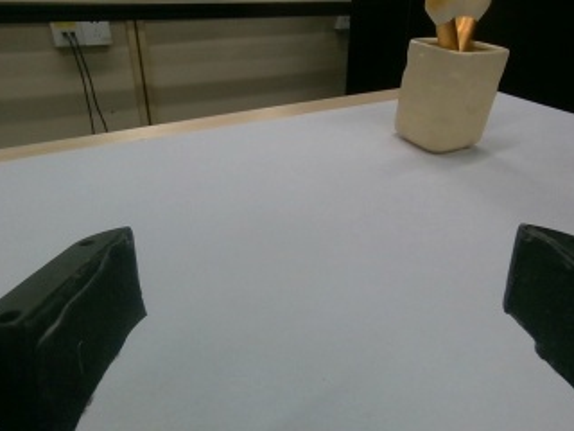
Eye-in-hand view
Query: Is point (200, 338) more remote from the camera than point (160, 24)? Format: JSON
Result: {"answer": false}
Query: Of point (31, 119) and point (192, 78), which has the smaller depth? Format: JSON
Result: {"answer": "point (31, 119)"}
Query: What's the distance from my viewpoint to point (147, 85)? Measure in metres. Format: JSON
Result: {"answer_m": 1.4}
